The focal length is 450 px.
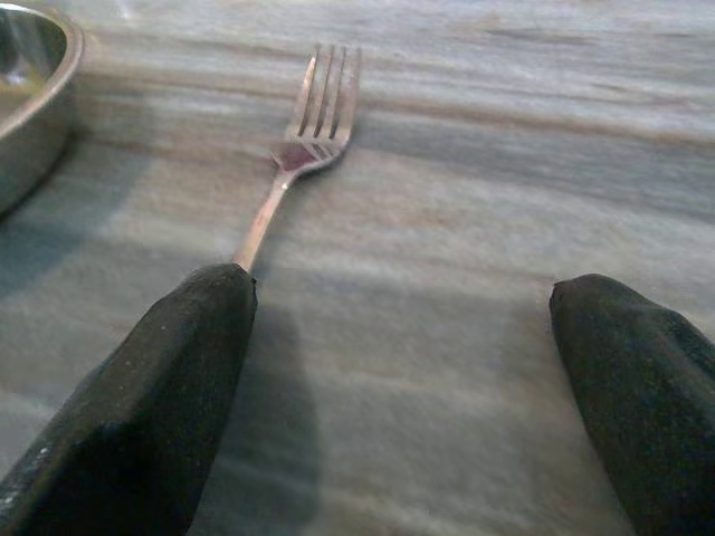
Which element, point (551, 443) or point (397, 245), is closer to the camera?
point (551, 443)

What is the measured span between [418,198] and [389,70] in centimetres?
7.9

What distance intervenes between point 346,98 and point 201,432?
0.441 feet

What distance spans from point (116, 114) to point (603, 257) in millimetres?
175

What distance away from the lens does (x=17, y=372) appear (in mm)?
103

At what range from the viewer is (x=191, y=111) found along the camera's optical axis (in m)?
0.173

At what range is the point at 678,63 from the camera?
0.174 metres

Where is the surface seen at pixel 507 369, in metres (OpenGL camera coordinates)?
(0.031, -0.022, -0.095)

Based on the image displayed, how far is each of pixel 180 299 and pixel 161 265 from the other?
0.050 m

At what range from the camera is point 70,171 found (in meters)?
0.152

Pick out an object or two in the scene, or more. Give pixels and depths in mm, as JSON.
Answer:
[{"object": "fork handle", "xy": [263, 222], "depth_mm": 129}]

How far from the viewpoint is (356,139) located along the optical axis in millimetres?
154

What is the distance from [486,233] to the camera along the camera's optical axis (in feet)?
0.398

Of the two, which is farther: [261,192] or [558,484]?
[261,192]

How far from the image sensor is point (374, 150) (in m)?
0.149

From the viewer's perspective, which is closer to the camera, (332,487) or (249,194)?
(332,487)

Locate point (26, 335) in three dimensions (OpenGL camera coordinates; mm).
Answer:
(-80, -18, -109)

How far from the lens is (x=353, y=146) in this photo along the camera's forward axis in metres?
0.151
